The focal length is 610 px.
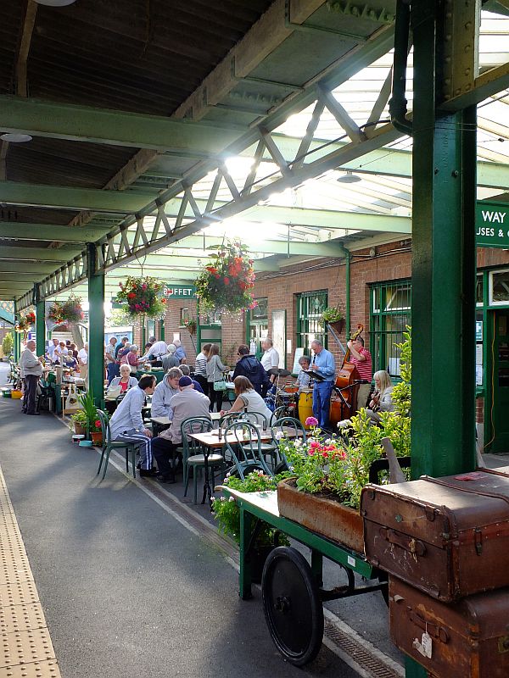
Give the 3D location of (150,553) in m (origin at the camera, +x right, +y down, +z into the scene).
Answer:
(-0.92, 1.91, 5.40)

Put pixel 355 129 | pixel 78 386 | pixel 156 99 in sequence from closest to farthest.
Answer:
pixel 355 129, pixel 156 99, pixel 78 386

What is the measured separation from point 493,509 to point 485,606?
36 cm

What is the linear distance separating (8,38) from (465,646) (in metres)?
4.58

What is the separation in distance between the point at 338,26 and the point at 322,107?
94cm

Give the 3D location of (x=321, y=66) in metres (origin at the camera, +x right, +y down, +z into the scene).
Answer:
(0.46, -1.86, 4.15)

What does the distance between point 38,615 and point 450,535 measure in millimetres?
3117

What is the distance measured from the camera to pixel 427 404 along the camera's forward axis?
2.98 meters

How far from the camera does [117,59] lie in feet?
14.3

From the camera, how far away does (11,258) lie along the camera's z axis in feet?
44.6

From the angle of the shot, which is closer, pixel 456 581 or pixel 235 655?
pixel 456 581

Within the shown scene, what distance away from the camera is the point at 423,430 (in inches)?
119

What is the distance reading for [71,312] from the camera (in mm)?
21391

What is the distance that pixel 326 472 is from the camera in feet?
12.1

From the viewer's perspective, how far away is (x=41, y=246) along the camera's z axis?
12.4m

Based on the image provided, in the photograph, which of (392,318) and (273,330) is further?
(273,330)

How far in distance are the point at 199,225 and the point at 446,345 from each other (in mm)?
4548

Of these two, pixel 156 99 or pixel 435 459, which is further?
pixel 156 99

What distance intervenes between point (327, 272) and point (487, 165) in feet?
21.9

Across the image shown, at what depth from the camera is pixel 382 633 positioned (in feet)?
13.2

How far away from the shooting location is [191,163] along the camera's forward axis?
6512 millimetres

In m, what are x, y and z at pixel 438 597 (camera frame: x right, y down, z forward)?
(0.70, 0.99, 2.34)

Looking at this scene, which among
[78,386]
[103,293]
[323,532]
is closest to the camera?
[323,532]
